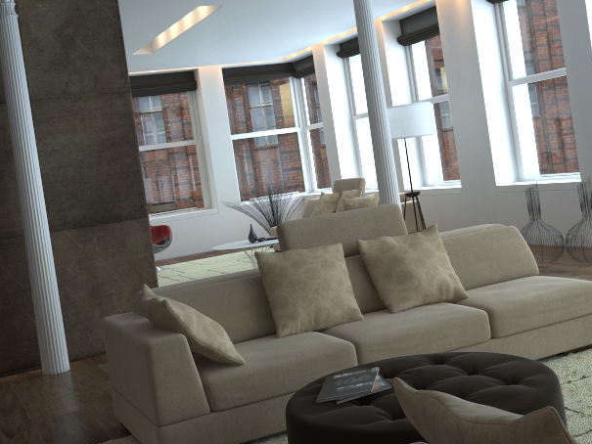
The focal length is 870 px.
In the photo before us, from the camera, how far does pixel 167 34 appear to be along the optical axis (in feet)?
35.9

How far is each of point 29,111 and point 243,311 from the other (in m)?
2.69

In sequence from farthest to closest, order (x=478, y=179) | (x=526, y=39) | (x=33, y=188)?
(x=478, y=179) > (x=526, y=39) > (x=33, y=188)

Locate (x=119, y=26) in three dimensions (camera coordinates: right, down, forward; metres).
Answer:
(-1.39, -1.54, 6.81)

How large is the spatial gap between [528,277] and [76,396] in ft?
9.51

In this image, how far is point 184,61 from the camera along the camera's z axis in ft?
42.5

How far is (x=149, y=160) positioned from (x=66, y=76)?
7.52 m

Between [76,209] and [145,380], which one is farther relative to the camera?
[76,209]

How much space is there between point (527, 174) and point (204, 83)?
6202 millimetres

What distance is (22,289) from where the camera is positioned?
6543mm

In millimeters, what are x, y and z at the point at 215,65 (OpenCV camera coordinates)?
(-1302, -2548, 13968)

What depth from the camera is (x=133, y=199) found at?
6867 mm

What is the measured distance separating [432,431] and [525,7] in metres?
8.45

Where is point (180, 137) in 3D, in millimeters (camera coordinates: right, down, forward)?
(-1916, -1408, 14383)

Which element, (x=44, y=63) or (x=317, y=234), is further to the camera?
(x=44, y=63)

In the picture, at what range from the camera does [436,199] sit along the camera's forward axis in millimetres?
11092

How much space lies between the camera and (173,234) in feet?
45.9

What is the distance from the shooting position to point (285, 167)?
49.5ft

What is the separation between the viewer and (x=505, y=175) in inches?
392

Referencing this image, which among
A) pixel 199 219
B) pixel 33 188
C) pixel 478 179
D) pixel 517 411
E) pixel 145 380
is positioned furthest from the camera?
pixel 199 219

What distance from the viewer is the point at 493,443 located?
5.48ft

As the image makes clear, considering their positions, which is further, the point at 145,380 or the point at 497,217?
the point at 497,217

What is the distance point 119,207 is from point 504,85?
16.9 ft
